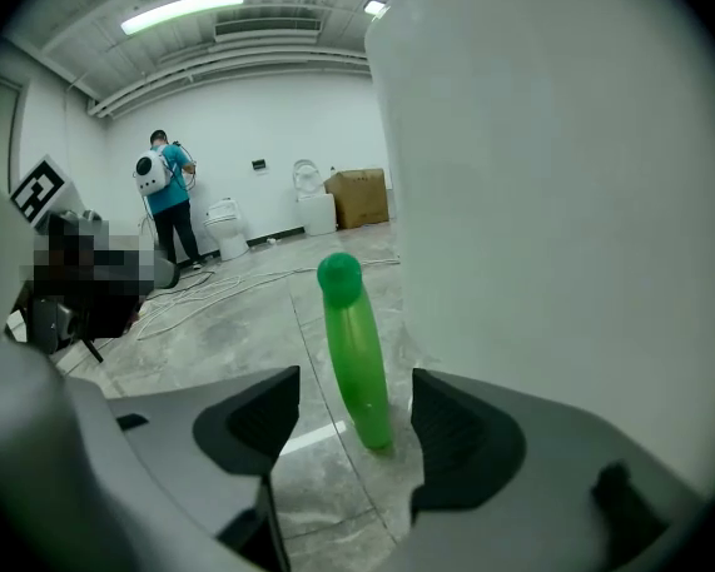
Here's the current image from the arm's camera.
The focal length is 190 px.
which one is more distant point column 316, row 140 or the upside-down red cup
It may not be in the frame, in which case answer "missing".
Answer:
missing
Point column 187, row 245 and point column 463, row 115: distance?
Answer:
approximately 254.9cm
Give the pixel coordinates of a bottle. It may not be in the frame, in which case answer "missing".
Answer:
column 354, row 346
